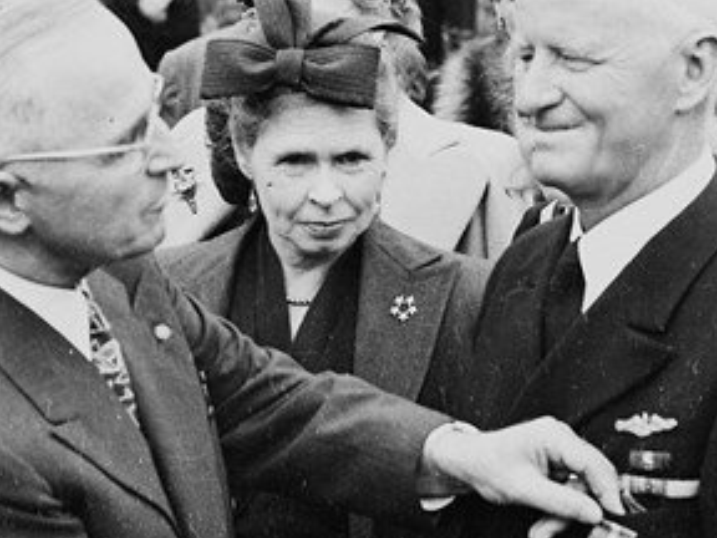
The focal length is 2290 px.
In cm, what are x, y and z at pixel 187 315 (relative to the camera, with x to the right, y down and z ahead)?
(-23, 6, 313)

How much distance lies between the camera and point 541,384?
2.83 m

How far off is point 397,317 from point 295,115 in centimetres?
36

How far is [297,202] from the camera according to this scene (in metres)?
3.63

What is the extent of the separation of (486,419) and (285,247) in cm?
83

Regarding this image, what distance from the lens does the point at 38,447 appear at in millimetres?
2565

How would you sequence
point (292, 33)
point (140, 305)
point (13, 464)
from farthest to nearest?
1. point (292, 33)
2. point (140, 305)
3. point (13, 464)

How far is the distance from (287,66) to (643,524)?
119 centimetres

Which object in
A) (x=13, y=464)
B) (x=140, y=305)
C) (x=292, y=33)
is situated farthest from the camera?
(x=292, y=33)

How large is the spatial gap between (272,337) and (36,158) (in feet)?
3.79

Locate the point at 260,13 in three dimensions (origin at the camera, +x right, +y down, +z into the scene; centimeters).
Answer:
(-15, -40, 361)

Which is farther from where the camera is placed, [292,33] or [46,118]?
[292,33]

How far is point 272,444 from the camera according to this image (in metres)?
3.13

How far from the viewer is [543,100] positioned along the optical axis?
2718mm

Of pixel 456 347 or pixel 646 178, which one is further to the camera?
pixel 456 347

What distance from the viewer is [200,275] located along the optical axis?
3819 mm

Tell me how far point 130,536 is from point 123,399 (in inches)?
8.5

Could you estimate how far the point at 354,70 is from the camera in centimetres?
362

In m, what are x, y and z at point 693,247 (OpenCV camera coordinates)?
(0.40, -0.03, 2.73)

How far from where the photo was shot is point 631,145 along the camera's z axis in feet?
8.95

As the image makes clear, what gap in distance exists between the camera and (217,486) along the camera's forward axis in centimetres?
286

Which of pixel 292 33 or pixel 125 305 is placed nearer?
pixel 125 305

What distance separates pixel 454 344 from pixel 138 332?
30.2 inches
